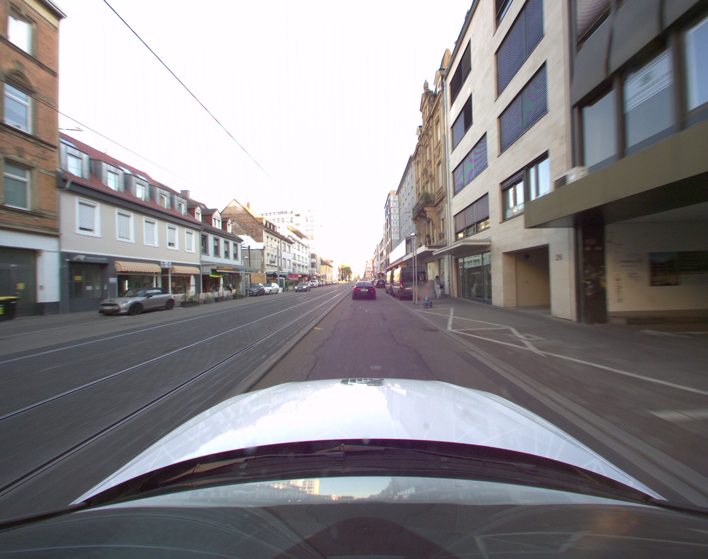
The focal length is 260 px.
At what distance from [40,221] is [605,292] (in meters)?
24.6

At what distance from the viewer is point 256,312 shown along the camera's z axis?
13.1 meters

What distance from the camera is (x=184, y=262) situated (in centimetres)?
2443

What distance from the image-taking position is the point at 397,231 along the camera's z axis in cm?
4503

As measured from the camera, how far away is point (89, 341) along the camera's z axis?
712 centimetres

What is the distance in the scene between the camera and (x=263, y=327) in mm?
8392

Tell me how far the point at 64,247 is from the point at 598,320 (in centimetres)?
2465

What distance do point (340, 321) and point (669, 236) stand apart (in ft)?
35.2

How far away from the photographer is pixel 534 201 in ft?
25.7

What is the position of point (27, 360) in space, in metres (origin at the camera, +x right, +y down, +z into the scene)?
(-6.78, 1.66, 5.43)

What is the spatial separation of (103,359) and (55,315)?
1436 centimetres

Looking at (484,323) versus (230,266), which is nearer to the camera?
(484,323)

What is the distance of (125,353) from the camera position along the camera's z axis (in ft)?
18.7

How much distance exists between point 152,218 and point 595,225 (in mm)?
26942

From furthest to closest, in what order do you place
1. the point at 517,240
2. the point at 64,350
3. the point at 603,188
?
1. the point at 517,240
2. the point at 64,350
3. the point at 603,188

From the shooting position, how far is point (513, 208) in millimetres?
11952

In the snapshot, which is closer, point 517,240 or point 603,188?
point 603,188

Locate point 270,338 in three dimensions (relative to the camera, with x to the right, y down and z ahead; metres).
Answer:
(-2.27, 1.54, 6.78)

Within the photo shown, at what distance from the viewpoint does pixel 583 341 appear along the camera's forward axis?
608 centimetres

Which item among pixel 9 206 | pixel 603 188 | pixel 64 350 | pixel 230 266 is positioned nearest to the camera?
pixel 603 188

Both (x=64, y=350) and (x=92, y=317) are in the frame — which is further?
(x=92, y=317)

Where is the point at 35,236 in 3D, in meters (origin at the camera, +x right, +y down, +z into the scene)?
(-16.29, -2.05, 13.35)

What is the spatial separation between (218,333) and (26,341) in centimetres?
628
